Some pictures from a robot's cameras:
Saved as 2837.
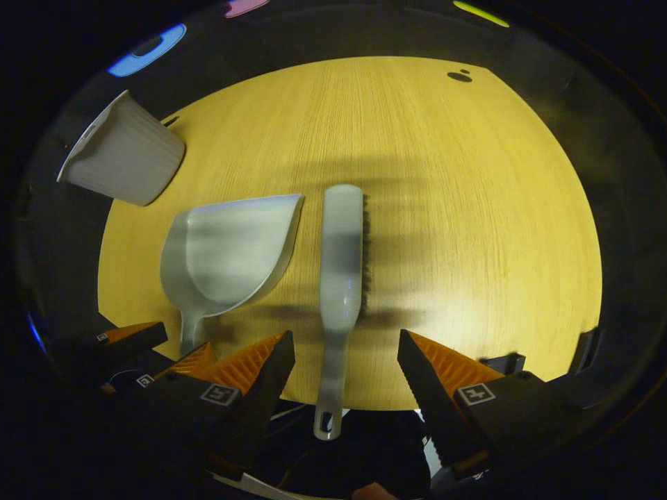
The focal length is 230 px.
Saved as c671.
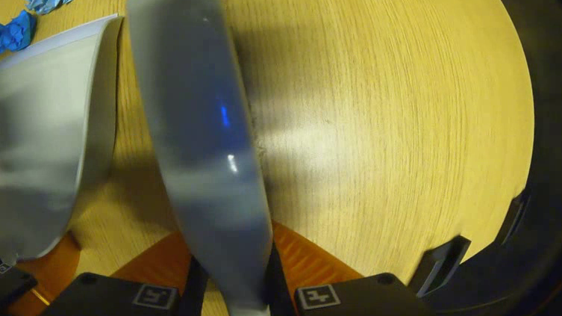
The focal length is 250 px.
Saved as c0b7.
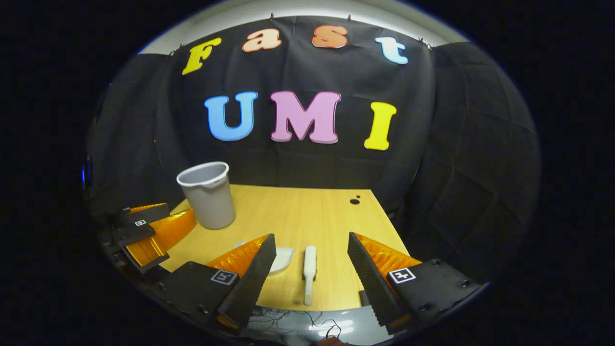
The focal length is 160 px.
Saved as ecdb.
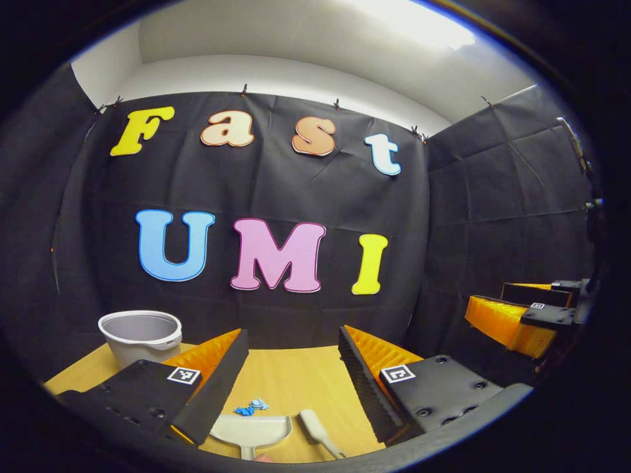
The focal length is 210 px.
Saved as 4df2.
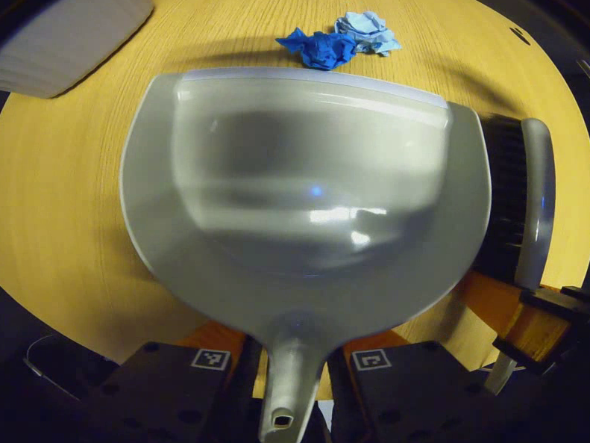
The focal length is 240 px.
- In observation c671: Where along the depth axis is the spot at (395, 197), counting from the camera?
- approximately 6.2 inches
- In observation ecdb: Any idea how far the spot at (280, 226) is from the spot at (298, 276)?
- approximately 7.4 inches
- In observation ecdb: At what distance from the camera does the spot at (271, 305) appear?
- approximately 25.1 inches
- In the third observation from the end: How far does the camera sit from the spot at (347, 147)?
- approximately 32.0 inches
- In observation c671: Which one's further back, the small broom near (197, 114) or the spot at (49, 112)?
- the spot at (49, 112)
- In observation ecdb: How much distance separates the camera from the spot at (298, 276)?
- approximately 25.9 inches
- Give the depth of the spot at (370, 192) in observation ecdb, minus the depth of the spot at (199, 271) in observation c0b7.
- 26.5 inches
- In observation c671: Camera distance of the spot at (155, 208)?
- approximately 5.2 inches
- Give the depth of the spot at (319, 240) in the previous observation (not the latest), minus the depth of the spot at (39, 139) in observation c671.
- 22.7 inches
